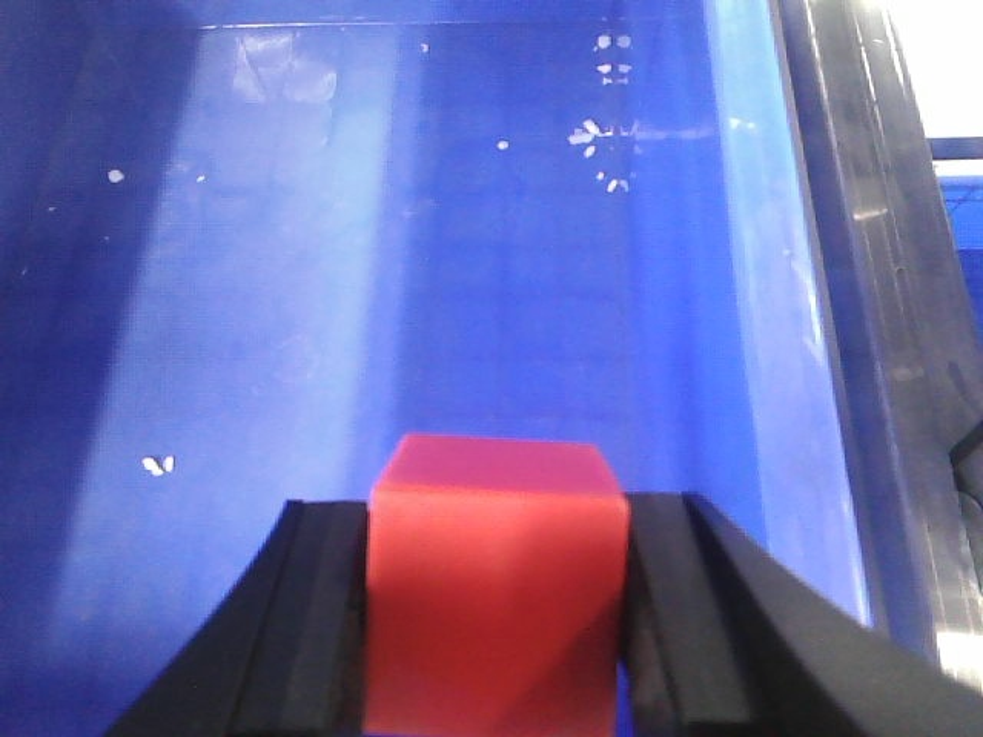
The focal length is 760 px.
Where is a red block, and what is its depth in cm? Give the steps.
Pixel: (499, 536)
Endpoints: (368, 583), (621, 596)
Apparent size = sqrt((621 - 368)^2 + (596 - 583)^2) = 253 px
True size ≈ 3.2 cm
Distance = focal length * true size / apparent size = 760 * 3.2 / 253 = 9.6 cm
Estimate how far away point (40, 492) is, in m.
0.337
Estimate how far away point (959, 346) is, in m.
0.340
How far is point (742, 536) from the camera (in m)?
0.095
